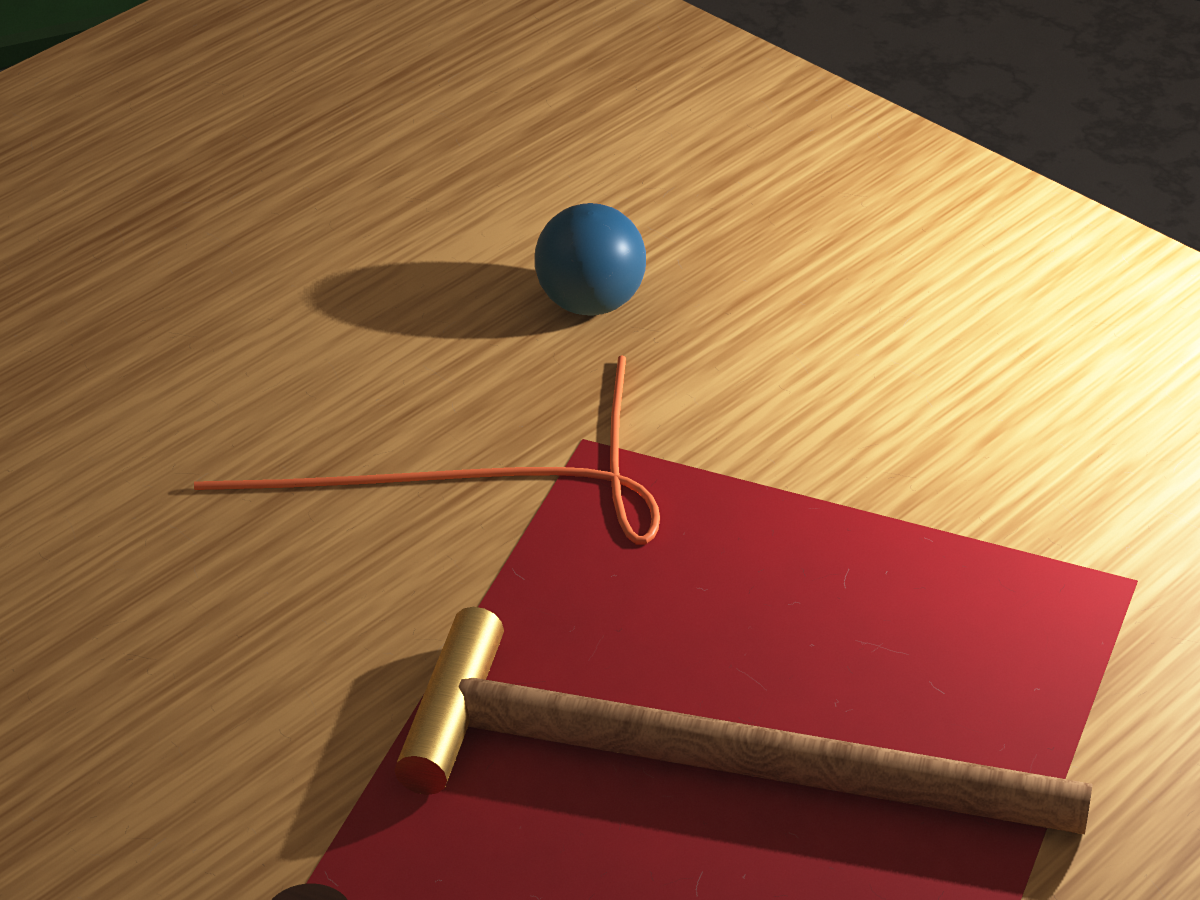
(1) Checking: how far is the hammer at pixel x=704, y=743 from my camera right now? Answer in m. Answer in a sentence.
Solution: The hammer at pixel x=704, y=743 sits about 1.43 m away.
(2) What depth does the camera see the spot at pixel x=315, y=872 at? Answer in m. Answer in a sentence.
Solution: Its depth is about 1.39 m.
(3) How far is the spot at pixel x=315, y=872 away from the ball at pixel x=590, y=259? Answer in m. Tell me briefly.
Solution: 0.45 m or so.
(4) What distance is the spot at pixel x=1082, y=815 from the camera at? Answer in m. Tell me briefly.
Solution: Depth: 1.39 m.
